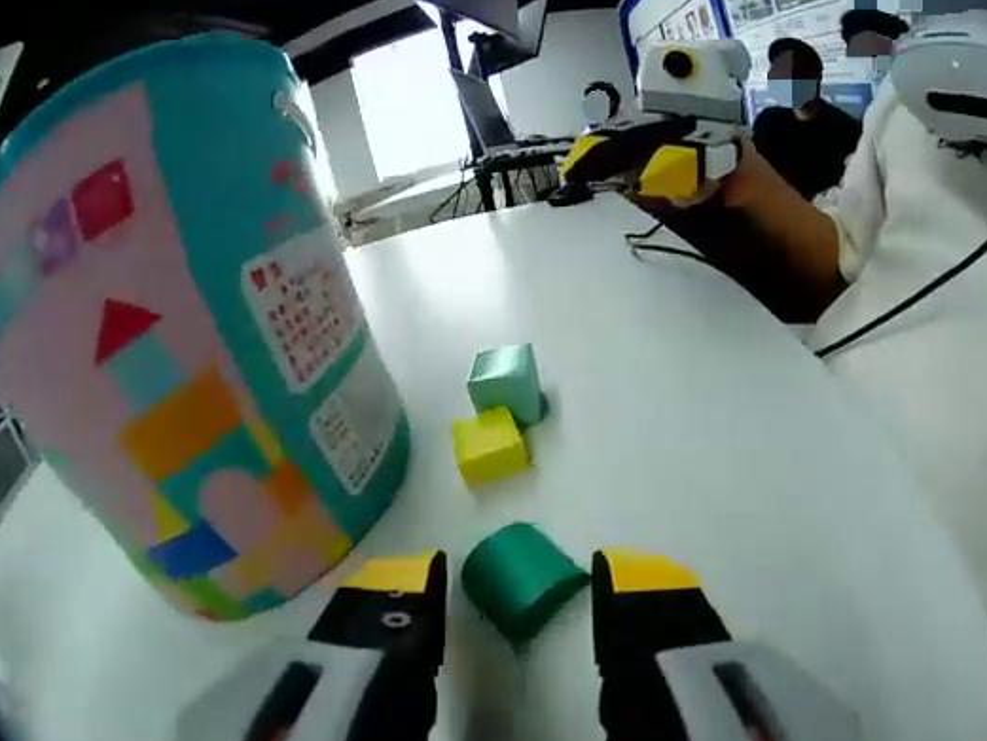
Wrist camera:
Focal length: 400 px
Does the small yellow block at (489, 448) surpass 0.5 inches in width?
Yes

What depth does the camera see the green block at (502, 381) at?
In camera coordinates, the green block at (502, 381) has a depth of 7.2 inches.

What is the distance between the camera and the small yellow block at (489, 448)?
The distance from the camera to the small yellow block at (489, 448) is 6.5 inches.

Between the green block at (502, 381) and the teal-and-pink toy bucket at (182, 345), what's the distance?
A string stretched from the green block at (502, 381) to the teal-and-pink toy bucket at (182, 345) would measure 5.2 inches.

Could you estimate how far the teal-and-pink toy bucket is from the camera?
Measured from the camera, the teal-and-pink toy bucket is 3.4 inches away.

